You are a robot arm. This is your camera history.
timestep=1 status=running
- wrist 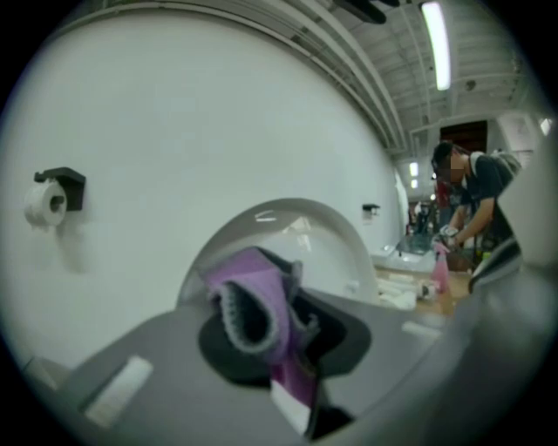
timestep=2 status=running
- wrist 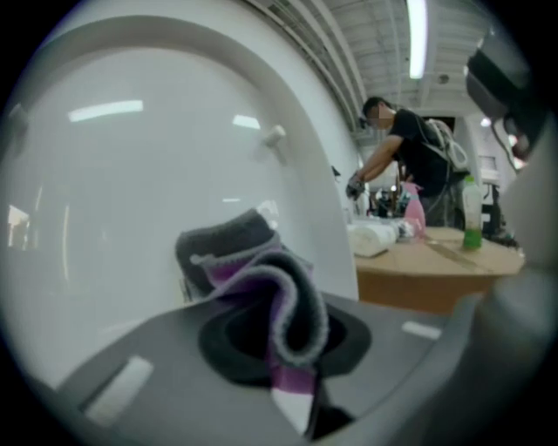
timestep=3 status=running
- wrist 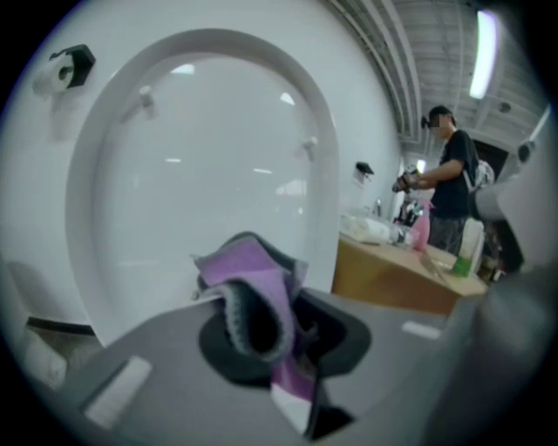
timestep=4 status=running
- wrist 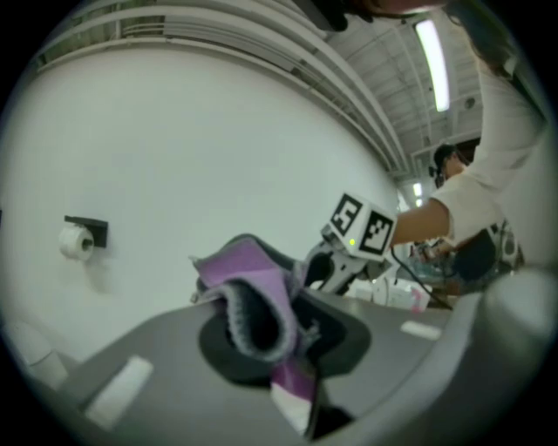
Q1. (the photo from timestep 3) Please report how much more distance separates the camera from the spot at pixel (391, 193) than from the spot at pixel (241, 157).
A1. 2.16 m.

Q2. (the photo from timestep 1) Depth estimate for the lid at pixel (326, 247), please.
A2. The lid at pixel (326, 247) sits about 0.23 m away.

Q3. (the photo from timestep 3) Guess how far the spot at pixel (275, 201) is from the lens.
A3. It's 0.20 m away.

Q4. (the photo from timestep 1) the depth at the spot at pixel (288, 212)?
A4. I'd say 0.19 m.

